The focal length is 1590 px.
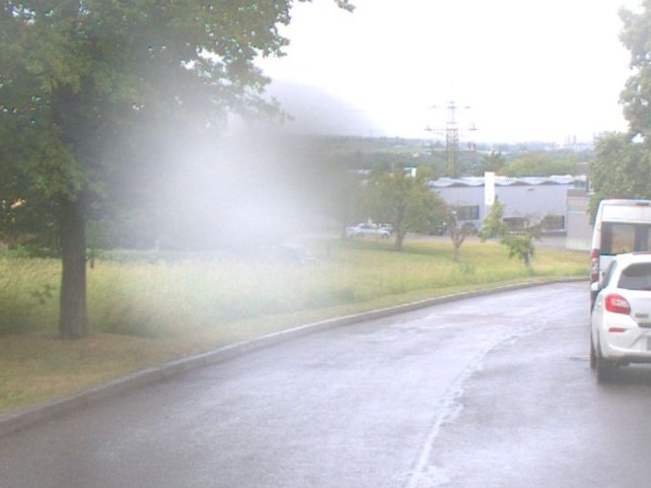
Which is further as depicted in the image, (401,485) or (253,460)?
(253,460)

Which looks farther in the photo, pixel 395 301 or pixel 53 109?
pixel 395 301

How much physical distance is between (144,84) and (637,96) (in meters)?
12.2

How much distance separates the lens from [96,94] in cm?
1822

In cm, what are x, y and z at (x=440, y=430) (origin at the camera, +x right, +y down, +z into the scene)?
(97, 149, 1335)

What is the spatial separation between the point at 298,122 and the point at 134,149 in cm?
363

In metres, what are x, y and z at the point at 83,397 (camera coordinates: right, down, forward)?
(-2.20, 1.34, 14.84)

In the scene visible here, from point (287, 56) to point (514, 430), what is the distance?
1094 centimetres

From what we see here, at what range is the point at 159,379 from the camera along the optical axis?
17.5m

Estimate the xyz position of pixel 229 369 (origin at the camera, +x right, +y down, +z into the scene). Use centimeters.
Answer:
(-118, 148, 1985)

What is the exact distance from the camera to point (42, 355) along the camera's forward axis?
1925cm

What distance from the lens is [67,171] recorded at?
17.4m

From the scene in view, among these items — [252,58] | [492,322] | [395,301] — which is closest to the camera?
[252,58]

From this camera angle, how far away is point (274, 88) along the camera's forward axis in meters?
24.6

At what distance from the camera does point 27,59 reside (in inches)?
630

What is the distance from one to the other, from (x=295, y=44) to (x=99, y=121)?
4675mm

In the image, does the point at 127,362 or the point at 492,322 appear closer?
the point at 127,362

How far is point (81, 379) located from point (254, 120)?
690cm

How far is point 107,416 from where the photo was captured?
14.5m

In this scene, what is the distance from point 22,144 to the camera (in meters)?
19.3

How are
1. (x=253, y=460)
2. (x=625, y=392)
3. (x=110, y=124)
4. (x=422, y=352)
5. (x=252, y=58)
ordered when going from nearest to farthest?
(x=253, y=460) < (x=625, y=392) < (x=110, y=124) < (x=252, y=58) < (x=422, y=352)

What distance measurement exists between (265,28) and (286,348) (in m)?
4.56

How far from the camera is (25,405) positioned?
1423 cm
